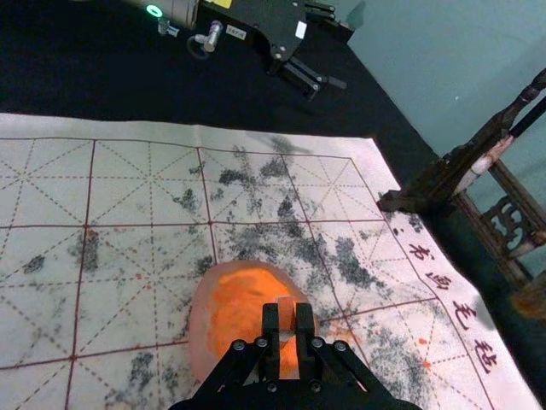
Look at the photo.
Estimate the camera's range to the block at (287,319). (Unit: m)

Approx. 0.154 metres

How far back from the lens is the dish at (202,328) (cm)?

Approx. 22.3 centimetres

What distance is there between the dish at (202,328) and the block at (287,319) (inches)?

Approx. 3.6 inches

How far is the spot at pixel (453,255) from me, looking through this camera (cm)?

Approx. 36.4 centimetres

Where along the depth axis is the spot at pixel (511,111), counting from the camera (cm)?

Approx. 29.6 centimetres

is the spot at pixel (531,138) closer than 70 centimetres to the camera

Yes

